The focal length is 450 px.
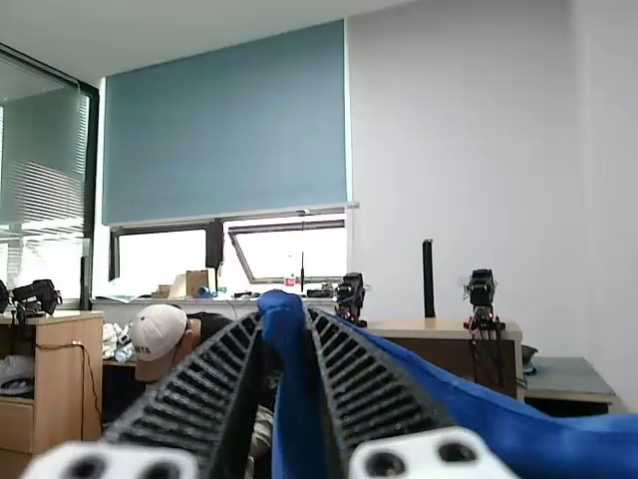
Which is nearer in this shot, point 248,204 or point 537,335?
point 537,335

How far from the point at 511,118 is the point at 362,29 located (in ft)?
2.725

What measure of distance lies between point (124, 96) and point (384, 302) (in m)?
1.987

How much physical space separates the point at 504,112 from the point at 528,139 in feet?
0.496

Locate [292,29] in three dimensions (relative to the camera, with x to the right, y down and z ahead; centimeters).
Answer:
(-7.0, -103.3, 229.6)

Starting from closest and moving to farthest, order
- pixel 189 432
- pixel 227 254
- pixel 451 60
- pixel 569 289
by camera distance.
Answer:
pixel 189 432 → pixel 569 289 → pixel 451 60 → pixel 227 254

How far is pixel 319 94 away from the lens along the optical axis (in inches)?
87.01

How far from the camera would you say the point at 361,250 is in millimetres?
2042

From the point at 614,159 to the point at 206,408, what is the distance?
183.1 centimetres

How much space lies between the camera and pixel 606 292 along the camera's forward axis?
5.001 ft

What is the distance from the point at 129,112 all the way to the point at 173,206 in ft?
2.266

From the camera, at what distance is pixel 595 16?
1.702 metres

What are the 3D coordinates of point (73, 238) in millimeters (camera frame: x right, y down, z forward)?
(-1349, 23, 2631)

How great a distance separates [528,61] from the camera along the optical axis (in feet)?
6.065

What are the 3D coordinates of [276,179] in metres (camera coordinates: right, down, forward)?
(-0.149, -0.274, 2.257)

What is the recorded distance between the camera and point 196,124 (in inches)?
98.11

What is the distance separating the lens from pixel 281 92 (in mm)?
2297

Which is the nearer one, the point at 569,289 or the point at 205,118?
the point at 569,289

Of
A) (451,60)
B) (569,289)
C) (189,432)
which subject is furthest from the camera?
(451,60)

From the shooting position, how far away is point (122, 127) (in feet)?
8.925

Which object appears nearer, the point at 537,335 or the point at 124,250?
the point at 537,335

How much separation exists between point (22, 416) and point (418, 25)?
6.911 feet

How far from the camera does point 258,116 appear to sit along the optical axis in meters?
2.334
